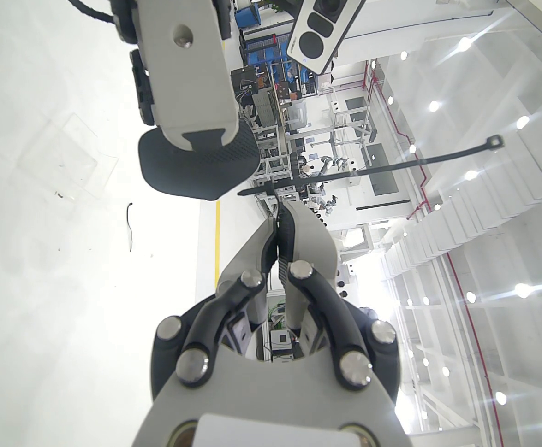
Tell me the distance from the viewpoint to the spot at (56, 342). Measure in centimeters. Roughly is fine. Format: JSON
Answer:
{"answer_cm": 27}
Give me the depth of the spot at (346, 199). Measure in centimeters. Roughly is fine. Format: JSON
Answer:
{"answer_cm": 626}
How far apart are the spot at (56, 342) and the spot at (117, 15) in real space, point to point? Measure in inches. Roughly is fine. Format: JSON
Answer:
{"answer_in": 15}
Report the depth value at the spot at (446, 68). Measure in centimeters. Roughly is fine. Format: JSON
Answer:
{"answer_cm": 453}
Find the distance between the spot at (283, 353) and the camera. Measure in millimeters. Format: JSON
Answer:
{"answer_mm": 2909}
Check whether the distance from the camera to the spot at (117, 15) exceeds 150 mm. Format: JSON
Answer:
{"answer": false}
